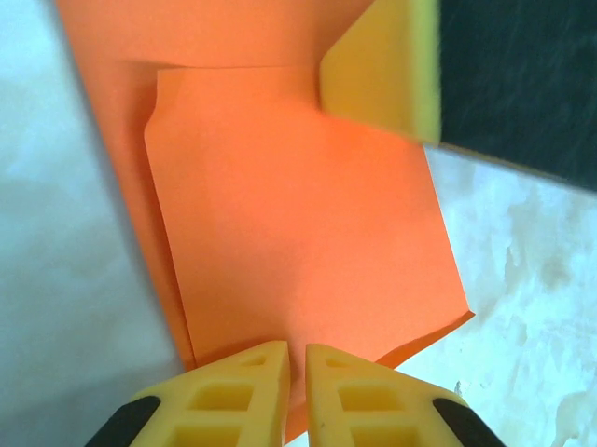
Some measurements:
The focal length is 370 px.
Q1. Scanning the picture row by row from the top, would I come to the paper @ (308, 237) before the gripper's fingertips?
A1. Yes.

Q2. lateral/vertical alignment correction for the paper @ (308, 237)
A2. Move 0.1 inches right and 1.0 inches up.

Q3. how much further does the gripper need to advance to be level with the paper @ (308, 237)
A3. 0.8 inches along the approach axis.

